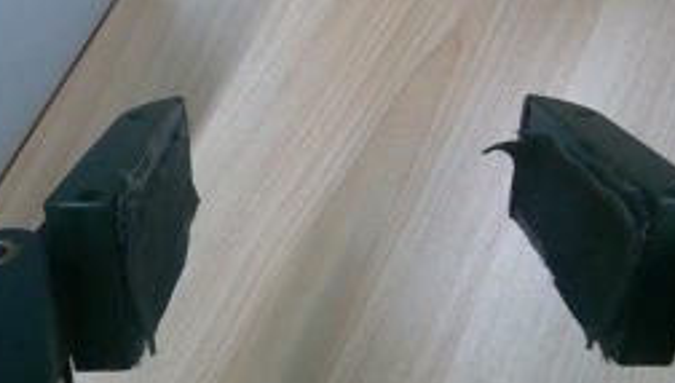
Prompt: dist the point at 68,167 to the point at 100,129, in m? Leave out the unit.
Response: 0.015

Prompt: dist the point at 279,154 to the point at 30,65, in m? Leave out the unit.
Response: 0.073

Prompt: dist the point at 218,36 to the point at 652,33, in m? Leave out the unit.
Response: 0.141

Prompt: Where along the depth axis is the point at 652,33, counting from the camera, in m? Leave out the unit.
Response: 0.190

Prompt: Tell me how far into the scene the point at 81,9 sits, measured from the camera. Give it in m. Leave out the unit.
Response: 0.160

